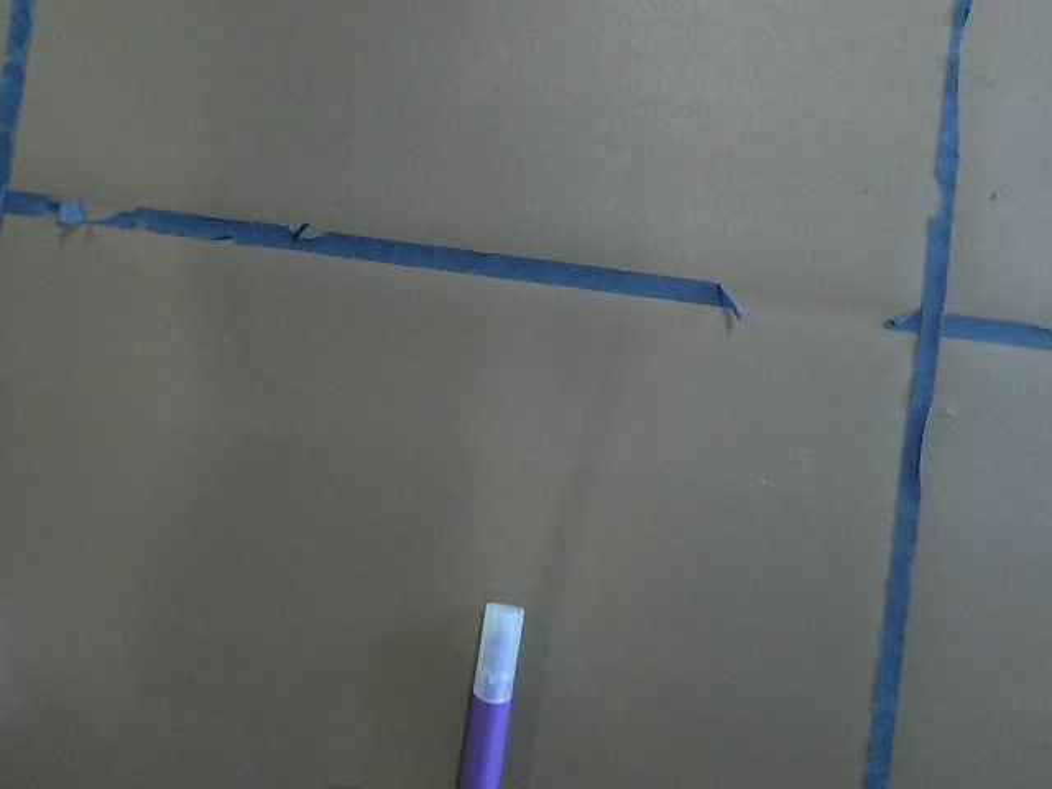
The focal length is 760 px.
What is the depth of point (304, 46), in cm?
32.1
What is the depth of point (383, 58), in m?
0.322
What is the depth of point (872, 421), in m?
0.320
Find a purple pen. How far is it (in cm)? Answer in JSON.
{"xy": [502, 623], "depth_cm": 30.7}
